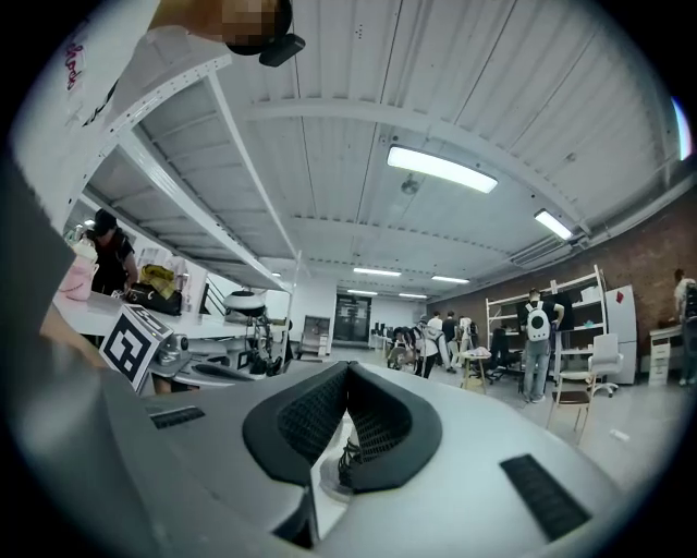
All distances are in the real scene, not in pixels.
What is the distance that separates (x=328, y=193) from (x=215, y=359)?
7.513ft

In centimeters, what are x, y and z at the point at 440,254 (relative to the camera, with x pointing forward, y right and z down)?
(358.9, 219.2, -56.7)

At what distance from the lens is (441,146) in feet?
4.26

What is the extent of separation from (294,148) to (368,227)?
5.731ft

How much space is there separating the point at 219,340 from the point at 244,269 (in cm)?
54.0

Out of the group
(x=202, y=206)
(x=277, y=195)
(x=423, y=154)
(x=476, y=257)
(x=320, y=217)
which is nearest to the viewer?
(x=202, y=206)

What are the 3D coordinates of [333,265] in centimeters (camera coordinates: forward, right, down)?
(459.1, -42.2, -36.3)

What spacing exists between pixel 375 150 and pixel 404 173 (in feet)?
1.56

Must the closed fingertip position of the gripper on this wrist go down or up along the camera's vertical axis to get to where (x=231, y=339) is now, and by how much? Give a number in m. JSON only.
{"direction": "down", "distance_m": 0.419}

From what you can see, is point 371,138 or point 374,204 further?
point 374,204

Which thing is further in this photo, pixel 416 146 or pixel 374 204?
pixel 374 204

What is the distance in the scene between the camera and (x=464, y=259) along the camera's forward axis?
367.1 cm

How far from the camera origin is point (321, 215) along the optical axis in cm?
269.9

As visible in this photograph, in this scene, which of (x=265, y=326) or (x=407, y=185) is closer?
(x=265, y=326)

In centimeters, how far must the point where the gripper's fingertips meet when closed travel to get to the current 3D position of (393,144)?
162.5

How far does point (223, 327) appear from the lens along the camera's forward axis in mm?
671

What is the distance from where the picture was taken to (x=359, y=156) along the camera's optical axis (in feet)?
5.19

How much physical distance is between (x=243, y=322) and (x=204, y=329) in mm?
483

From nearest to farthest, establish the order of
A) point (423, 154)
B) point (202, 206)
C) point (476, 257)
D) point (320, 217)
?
point (202, 206) < point (423, 154) < point (320, 217) < point (476, 257)

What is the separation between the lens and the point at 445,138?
3.472 ft

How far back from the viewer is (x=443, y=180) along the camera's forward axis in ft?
5.63

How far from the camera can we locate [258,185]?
0.85m

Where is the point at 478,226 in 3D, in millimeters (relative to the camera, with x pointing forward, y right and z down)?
(2418, 2336, -937)

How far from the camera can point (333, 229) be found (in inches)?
116.40

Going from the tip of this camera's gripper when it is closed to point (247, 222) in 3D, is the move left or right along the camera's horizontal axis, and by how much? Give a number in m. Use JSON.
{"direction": "left", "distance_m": 0.845}

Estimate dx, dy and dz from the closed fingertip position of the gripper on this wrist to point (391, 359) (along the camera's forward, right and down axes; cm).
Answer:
(241.8, 72.2, 129.9)

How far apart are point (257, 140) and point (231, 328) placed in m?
1.93
